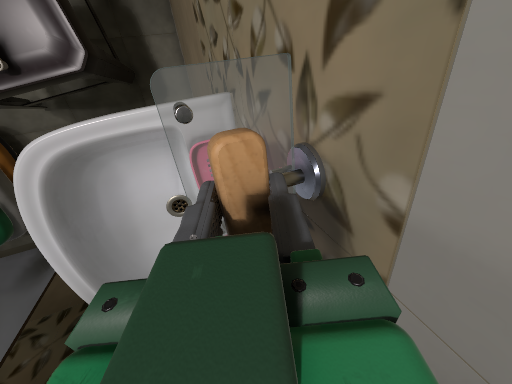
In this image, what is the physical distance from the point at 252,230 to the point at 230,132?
72mm

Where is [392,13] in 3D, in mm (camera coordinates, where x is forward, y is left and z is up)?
(97, -63, 83)

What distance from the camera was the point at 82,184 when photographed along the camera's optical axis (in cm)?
41.8

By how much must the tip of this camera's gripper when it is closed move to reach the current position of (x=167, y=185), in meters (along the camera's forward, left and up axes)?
(0.398, 0.228, 0.018)

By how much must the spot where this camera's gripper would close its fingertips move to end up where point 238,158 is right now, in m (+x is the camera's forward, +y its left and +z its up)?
(-0.031, 0.002, 0.021)

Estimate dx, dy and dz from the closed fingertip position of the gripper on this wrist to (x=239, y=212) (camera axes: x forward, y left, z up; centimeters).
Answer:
(-1.4, 0.3, -1.4)

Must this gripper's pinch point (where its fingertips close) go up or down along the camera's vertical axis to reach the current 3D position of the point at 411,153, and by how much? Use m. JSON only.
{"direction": "up", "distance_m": 0.020}

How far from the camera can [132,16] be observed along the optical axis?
841mm

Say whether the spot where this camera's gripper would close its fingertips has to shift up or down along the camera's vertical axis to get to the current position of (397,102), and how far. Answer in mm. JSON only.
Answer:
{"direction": "up", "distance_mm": 46}

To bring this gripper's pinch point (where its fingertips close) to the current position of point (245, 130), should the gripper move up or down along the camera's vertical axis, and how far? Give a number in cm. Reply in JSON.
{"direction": "up", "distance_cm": 3.8}

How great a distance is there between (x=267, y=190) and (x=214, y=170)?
0.130 feet

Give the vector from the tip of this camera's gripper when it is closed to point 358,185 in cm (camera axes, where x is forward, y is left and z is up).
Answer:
(-1.1, -8.1, 0.5)

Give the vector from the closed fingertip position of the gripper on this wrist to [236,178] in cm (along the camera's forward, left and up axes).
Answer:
(-2.6, 0.4, 0.9)

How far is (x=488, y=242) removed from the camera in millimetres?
87

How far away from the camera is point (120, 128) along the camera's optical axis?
345 millimetres

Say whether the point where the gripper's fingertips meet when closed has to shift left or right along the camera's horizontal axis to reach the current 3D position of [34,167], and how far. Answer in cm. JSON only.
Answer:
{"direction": "left", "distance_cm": 33.9}

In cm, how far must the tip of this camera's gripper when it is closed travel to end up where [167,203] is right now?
48.5

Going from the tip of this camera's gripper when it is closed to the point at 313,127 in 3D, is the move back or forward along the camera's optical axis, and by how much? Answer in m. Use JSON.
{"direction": "forward", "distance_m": 0.020}

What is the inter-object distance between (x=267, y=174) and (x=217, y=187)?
1.34 inches

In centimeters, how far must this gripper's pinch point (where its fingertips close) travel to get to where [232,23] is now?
26.4
